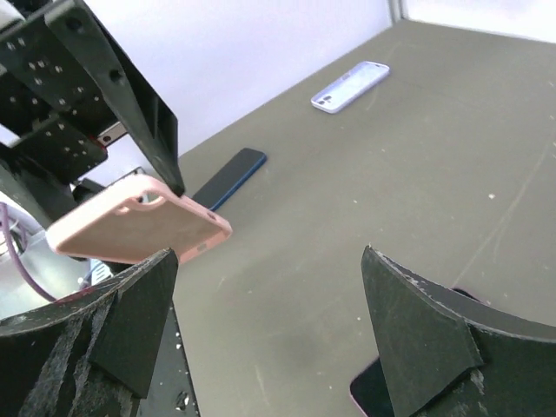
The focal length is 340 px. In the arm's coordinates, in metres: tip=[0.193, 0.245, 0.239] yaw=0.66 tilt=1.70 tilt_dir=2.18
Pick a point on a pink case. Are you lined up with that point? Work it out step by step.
Pink case: at (115, 228)
Where the gripper would land if lowered straight down: (363, 415)
Offset right in the picture ≈ -0.101 m
Offset up in the picture ≈ 0.051 m
Picture right, in the arm's axes = (cos(yaw), sin(yaw)) = (cos(0.66), sin(0.66)) = (0.790, 0.613)
Picture up, in the arm's axes = (-sin(yaw), cos(yaw)) = (-0.613, 0.790)
Move = offset right · picture right + offset up · picture up = -0.101 · (0.790, 0.613) + 0.051 · (-0.613, 0.790) = (-0.111, -0.022) m
Target = tip + move = (0.193, 0.245) + (-0.111, -0.022) = (0.082, 0.223) m
Distance to move = √((-0.111)² + (-0.022)²) = 0.113 m
Lined up (within 0.02 m)? 0.113 ≥ 0.02, so no
